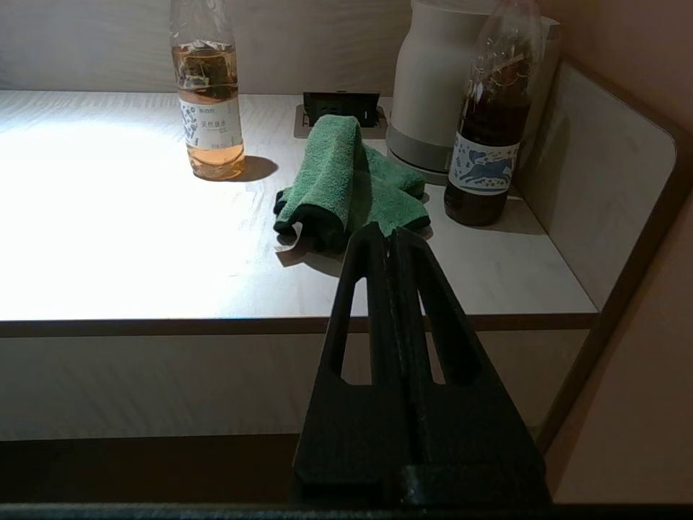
Who's closer to the camera, the point at (x=624, y=475) or the point at (x=660, y=70)? Answer: The point at (x=660, y=70)
Looking at this photo, what's the depth of the point at (x=198, y=380)? Report lengths in inches. Answer: About 16 inches
Check the photo: how much farther is the point at (x=257, y=49) than the point at (x=212, y=401)? Report lengths in inches. Answer: About 12 inches
How far is the point at (x=212, y=401) from the point at (x=118, y=379)? Report lengths in inches. Answer: About 3 inches
Can you estimate how far the point at (x=624, y=475) is from the point at (x=257, y=49)? Report lengths in inches. Answer: About 29 inches
How far is the point at (x=118, y=379) from where the picture was taken? Report lengths in inches. Answer: About 16 inches
Less than 10 inches between the lens and the point at (x=300, y=296)? (Y/N) Answer: N
